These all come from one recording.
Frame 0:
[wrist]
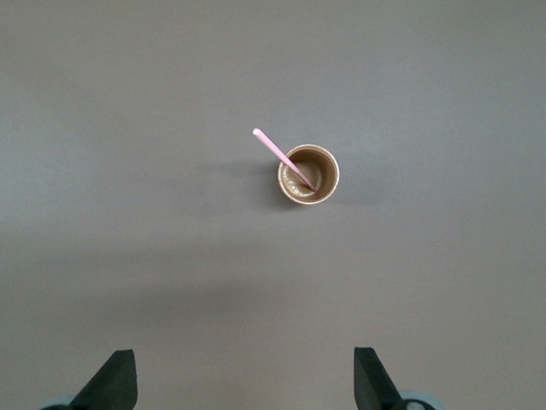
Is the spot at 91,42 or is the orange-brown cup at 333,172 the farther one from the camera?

spot at 91,42

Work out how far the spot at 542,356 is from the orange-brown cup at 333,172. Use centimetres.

49.6

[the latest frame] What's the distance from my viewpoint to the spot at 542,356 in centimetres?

63.4

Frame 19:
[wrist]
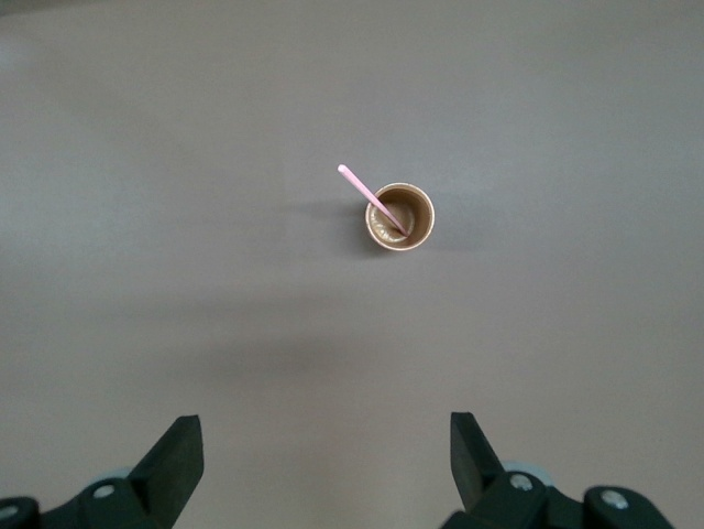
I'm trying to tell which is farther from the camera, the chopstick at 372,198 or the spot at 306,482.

spot at 306,482

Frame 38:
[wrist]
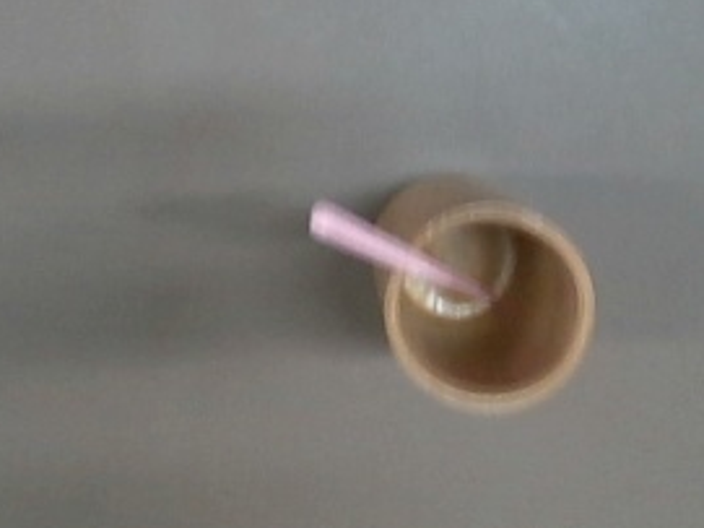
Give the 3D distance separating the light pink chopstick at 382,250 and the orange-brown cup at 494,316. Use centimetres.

14.6

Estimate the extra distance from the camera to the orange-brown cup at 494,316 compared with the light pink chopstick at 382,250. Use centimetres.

13.1

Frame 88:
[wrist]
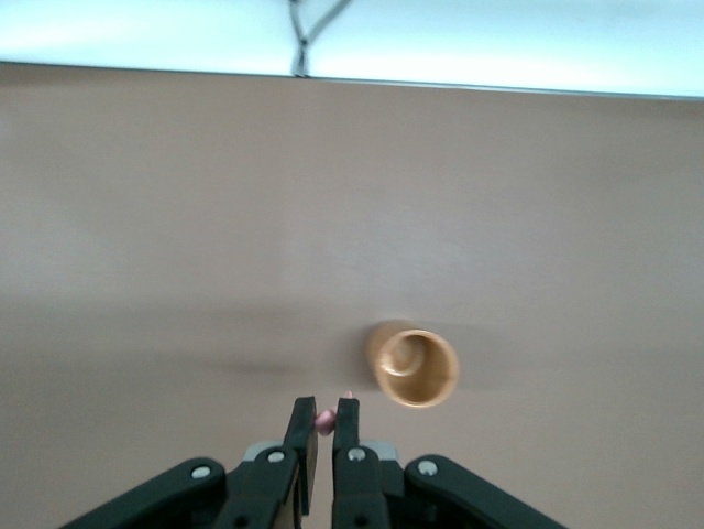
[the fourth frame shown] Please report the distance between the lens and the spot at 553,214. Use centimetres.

57.6

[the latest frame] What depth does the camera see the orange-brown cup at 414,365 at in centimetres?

53.1

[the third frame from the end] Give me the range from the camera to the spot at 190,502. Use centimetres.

67.3

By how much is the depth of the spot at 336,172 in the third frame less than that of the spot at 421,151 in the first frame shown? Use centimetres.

11.3

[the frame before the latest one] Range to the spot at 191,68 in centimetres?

49.6

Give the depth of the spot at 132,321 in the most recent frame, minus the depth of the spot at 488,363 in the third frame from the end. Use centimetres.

-9.1

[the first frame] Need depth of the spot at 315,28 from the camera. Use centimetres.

61.4

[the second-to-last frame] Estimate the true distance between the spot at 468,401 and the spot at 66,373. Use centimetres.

23.0

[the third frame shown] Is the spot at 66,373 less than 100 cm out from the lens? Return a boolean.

true

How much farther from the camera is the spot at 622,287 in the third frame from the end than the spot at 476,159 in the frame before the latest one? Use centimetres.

11.7

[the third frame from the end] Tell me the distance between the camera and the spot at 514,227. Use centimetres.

62.1

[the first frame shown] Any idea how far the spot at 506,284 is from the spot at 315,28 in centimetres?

52.8

